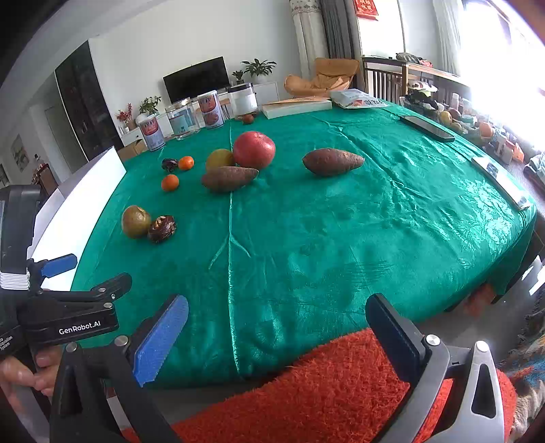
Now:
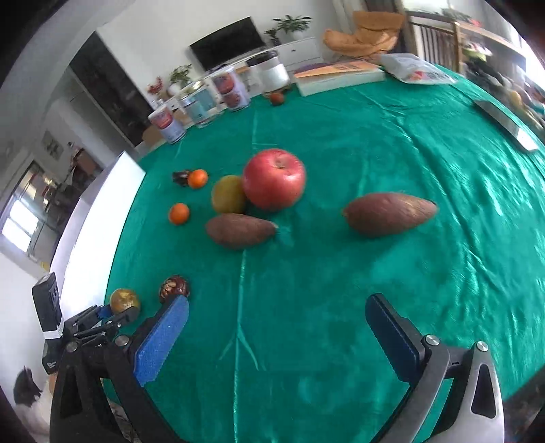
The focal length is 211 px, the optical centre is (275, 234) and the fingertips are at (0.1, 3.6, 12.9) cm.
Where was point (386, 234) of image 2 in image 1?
[332, 175]
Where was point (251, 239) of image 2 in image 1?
[240, 178]
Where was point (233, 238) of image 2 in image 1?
[226, 178]
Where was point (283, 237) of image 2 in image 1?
[261, 183]
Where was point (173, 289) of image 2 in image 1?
[162, 224]
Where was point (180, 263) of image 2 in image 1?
[171, 212]
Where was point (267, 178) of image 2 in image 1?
[251, 143]
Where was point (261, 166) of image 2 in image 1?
[247, 137]
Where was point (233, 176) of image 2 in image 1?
[224, 149]
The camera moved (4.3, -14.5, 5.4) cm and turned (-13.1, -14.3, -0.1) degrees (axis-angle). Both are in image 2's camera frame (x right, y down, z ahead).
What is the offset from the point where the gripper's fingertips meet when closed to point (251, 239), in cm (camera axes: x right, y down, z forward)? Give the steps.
Same point in image 1: (240, 178)
Lens distortion: small
With the camera's turn undone = (240, 178) rotated by (13.1, 14.3, 0.1) degrees = (293, 123)
Shift in y = 123 − 239 = -116 px
Pixels from centre = 123 − 234 = -111 px
Depth = (focal length × move down − pixels from centre × move ahead) / shift = (211 × (-14.5) − (-111) × 5.4) / (-116) = (-3059.5 − (-599.4)) / (-116) = -2460.1 / (-116) = 21.2 cm
Right of the camera = (x − centre x) × depth / focal length = (251 − 275) × 21.2 / 211 = -2.4 cm
Down from the camera = (y − centre y) × depth / focal length = (239 − 234) × 21.2 / 211 = 0.5 cm
Offset = (right, down, depth) − fingertips = (-2.4, 0.5, 21.2) − (0.1, 3.6, 12.9) = (-2.5, -3.1, 8.3) cm
If I closed now, would that point be between the fingertips? no
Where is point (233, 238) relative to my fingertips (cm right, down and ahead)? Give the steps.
Same point in image 1: (226, 178)
Lens distortion: small
With the camera's turn undone = (226, 178) rotated by (13.1, 14.3, 0.1) degrees = (278, 124)
Shift in y = 124 − 238 = -114 px
Pixels from centre = 124 − 234 = -110 px
Depth = (focal length × move down − pixels from centre × move ahead) / shift = (211 × (-14.5) − (-110) × 5.4) / (-114) = (-3059.5 − (-594)) / (-114) = -2465.5 / (-114) = 21.6 cm
Right of the camera = (x − centre x) × depth / focal length = (233 − 275) × 21.6 / 211 = -4.3 cm
Down from the camera = (y − centre y) × depth / focal length = (238 − 234) × 21.6 / 211 = 0.4 cm
Offset = (right, down, depth) − fingertips = (-4.3, 0.4, 21.6) − (0.1, 3.6, 12.9) = (-4.4, -3.2, 8.7) cm
If I closed now, would that point be between the fingertips? no
